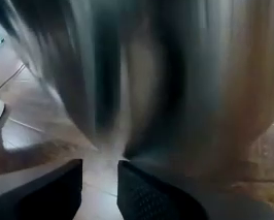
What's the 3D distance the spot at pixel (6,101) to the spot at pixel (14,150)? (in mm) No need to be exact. 218
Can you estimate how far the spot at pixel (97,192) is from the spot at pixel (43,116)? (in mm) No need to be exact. 223
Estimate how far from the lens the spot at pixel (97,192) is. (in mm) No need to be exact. 230
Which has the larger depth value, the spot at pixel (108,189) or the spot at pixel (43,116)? spot at pixel (43,116)
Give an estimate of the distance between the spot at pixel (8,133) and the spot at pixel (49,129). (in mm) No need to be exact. 146
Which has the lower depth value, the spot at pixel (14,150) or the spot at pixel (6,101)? spot at pixel (14,150)
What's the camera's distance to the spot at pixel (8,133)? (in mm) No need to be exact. 324
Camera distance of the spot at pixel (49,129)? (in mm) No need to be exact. 307
